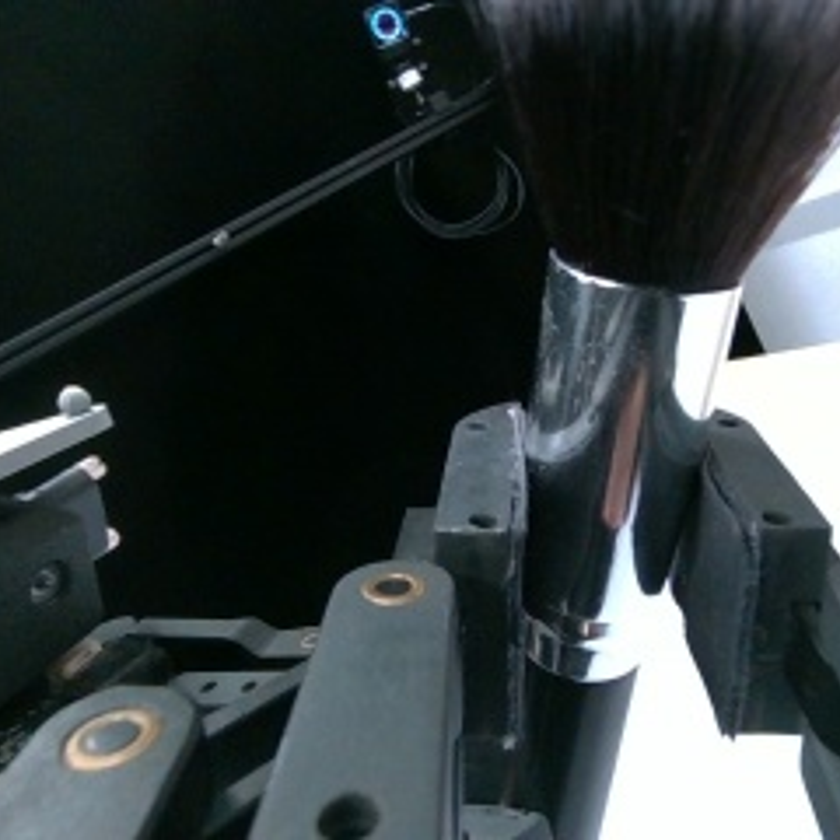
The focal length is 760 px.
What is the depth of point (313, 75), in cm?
137.0
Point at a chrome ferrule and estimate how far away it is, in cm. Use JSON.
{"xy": [631, 344], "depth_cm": 7.8}
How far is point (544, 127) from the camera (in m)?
0.070
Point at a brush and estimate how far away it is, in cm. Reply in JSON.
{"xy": [684, 99], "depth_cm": 6.3}
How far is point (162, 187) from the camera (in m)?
1.236
